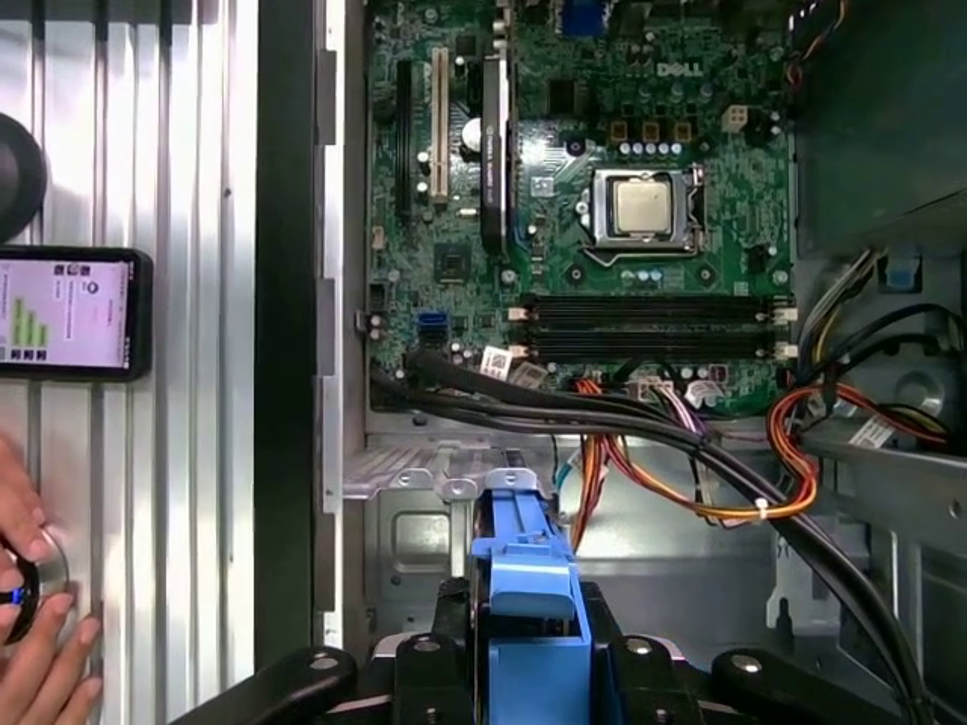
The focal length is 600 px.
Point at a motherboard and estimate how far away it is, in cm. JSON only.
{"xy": [582, 157], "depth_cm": 34.4}
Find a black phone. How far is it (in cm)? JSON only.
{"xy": [76, 302], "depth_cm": 34.9}
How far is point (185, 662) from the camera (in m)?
0.359
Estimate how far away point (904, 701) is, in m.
0.223
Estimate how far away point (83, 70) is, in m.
0.365
